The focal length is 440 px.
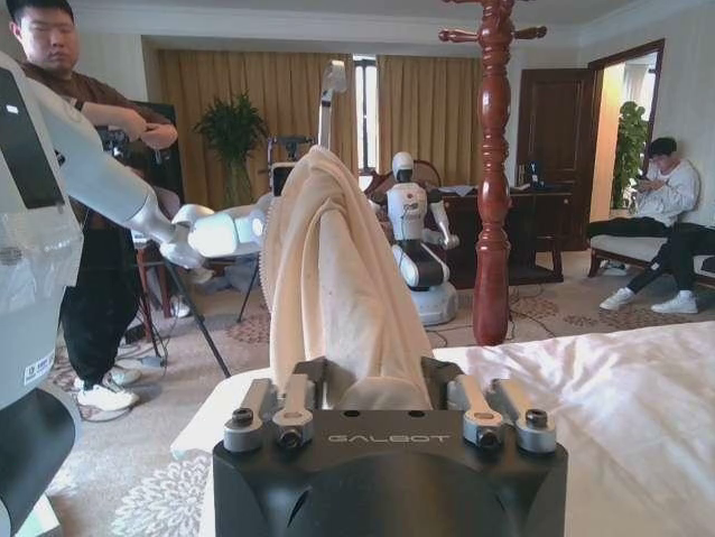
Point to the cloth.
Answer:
(336, 295)

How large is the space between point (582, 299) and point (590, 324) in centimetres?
55.6

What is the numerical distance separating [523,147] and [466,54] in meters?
1.275

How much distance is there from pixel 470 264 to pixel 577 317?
3.166 ft

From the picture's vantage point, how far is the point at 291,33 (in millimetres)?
4234

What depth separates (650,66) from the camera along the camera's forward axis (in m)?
4.189

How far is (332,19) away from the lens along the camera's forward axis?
4.276 m

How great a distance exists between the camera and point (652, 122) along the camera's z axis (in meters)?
4.148

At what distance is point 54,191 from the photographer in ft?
1.491

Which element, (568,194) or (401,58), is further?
(401,58)

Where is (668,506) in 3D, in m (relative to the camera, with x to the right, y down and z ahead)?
(0.402, 0.307, 0.563)

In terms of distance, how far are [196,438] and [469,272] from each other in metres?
3.141

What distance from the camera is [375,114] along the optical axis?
5194 mm

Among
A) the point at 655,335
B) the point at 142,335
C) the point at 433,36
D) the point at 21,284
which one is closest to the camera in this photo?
the point at 21,284

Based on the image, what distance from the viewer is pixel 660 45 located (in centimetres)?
399.3

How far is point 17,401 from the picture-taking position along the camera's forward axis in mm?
465

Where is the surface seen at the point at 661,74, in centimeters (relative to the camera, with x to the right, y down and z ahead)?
(278.4, -177.5, 400.7)
